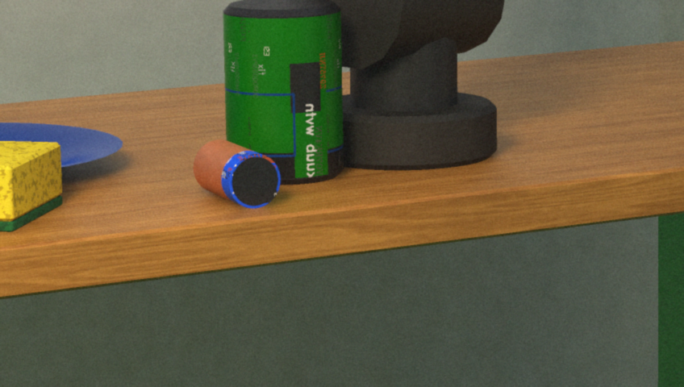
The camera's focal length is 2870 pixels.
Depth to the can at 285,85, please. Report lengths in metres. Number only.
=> 1.77
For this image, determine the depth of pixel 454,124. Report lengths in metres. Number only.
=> 1.83
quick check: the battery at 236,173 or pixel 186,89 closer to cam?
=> battery at 236,173
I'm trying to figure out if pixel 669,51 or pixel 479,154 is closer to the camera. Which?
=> pixel 479,154
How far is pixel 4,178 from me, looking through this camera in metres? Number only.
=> 1.65
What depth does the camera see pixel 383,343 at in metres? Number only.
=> 2.56
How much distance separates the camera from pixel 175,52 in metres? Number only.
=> 2.42
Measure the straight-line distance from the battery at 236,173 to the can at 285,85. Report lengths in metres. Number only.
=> 0.09
